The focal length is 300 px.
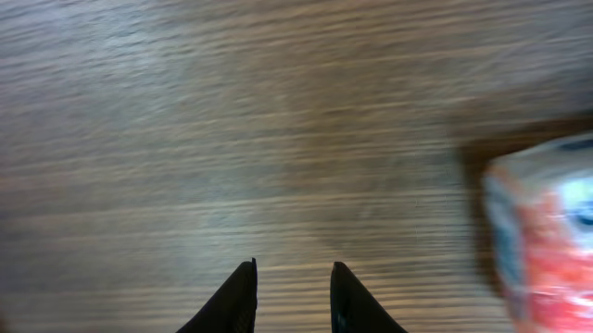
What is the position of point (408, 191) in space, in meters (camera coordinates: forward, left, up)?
(0.109, -0.042, -0.009)

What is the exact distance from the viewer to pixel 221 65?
0.319ft

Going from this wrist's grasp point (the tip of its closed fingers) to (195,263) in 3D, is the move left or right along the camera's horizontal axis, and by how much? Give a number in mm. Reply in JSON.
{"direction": "left", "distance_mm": 45}

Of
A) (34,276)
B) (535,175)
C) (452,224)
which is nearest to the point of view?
(535,175)

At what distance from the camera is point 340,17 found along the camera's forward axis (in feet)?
0.287

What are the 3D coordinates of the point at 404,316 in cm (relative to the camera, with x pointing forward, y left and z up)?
(13.6, -5.1, -6.9)

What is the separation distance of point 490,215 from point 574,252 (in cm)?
2.5

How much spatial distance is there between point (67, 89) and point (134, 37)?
35 mm

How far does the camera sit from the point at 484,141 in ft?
0.322

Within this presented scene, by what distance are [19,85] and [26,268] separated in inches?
3.97

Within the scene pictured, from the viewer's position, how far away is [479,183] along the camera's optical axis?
0.104 meters

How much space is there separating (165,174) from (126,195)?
2.3 centimetres

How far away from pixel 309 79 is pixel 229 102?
2.8 cm

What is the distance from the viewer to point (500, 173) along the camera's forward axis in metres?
0.095

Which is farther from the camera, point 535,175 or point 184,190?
point 184,190

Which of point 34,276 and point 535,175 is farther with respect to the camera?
point 34,276

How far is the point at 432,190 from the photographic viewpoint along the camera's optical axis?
0.108 m

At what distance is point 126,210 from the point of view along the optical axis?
0.422 ft

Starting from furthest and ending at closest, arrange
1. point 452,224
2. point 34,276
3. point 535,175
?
1. point 34,276
2. point 452,224
3. point 535,175

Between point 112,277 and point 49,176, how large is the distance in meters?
0.058

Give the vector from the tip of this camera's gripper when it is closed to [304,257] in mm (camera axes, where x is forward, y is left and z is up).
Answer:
(33, -5, -4)

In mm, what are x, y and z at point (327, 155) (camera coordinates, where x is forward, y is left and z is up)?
(107, -12, 4)

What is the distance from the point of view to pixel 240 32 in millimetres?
92

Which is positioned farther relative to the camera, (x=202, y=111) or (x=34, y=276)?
(x=34, y=276)

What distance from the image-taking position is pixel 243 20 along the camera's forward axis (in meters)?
0.091

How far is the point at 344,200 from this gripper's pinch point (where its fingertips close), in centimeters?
3.5

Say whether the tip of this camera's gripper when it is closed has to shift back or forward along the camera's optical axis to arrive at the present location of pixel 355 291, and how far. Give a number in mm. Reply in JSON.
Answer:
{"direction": "back", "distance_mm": 23}
